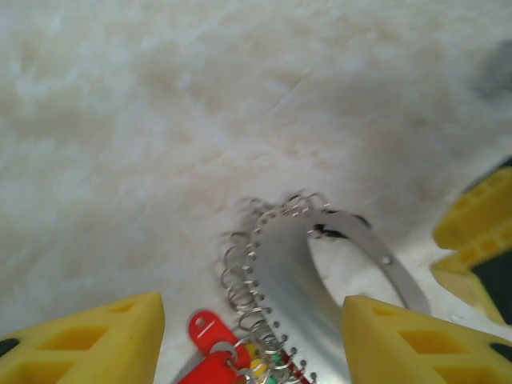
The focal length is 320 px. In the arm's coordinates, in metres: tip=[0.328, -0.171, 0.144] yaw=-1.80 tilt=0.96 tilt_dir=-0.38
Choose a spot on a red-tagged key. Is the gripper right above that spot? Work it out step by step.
Red-tagged key: pixel (209, 331)
Spot straight below the gripper: (214, 336)
Offset right in the image ≈ -0.003 m
Offset up in the image ≈ 0.002 m
Image right, in the arm's axes = (cos(yaw), sin(yaw)) = (cos(-1.80), sin(-1.80)) = (-0.227, -0.974)
Image up, in the arm's axes = (-sin(yaw), cos(yaw)) = (0.974, -0.227)
Move = offset right * image right + offset up * image up = -0.003 * (-0.227, -0.974) + 0.002 * (0.974, -0.227) = (0.003, 0.002) m
New position = tip + move = (0.328, -0.171) + (0.003, 0.002) = (0.331, -0.169) m
Length of the move = sqrt(0.003^2 + 0.002^2) = 0.004 m
Lined up (within 0.02 m)? 0.004 < 0.02, so yes
